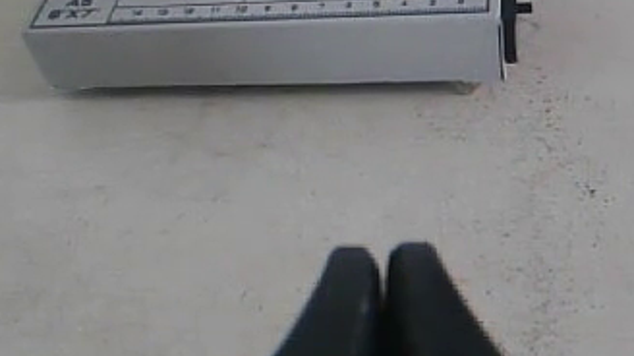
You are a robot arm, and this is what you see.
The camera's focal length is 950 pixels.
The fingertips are 15.1 centimeters off the work surface.
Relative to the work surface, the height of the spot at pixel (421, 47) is 2.5 centimeters.
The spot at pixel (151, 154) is 0.0 centimeters above the work surface.
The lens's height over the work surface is 25.6 centimeters.
